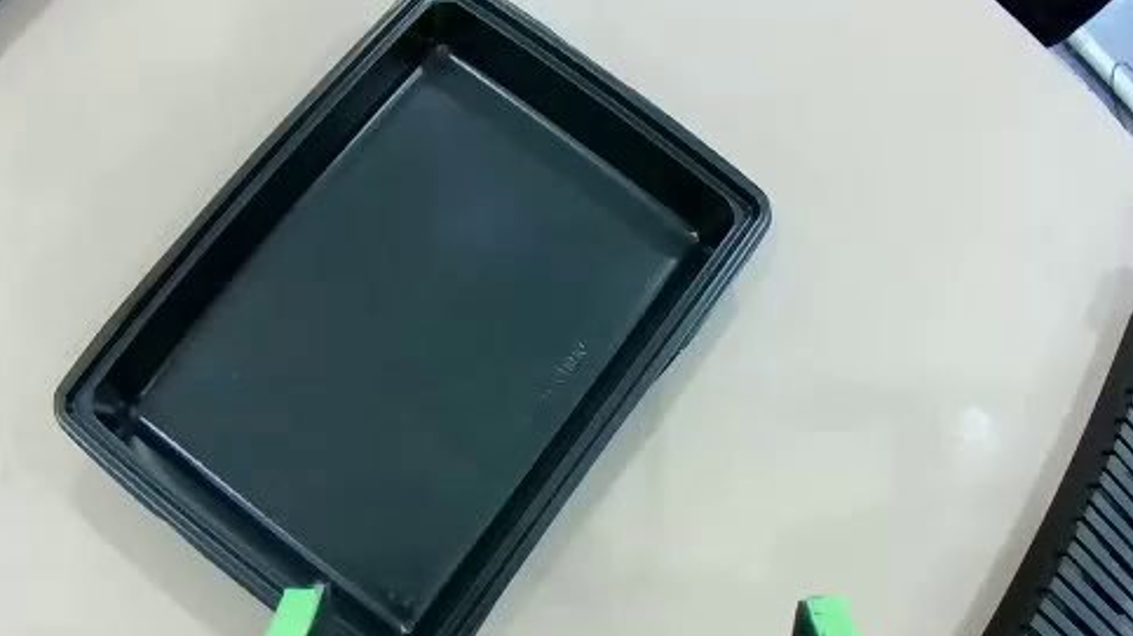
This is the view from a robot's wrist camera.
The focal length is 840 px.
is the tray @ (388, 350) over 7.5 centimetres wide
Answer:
yes
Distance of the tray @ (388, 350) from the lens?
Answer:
~26.1 centimetres
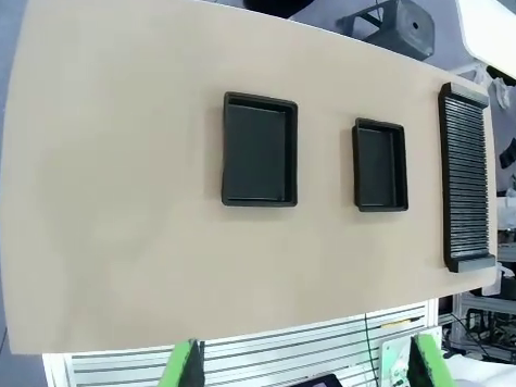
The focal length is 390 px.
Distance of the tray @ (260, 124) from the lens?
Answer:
~67.6 centimetres
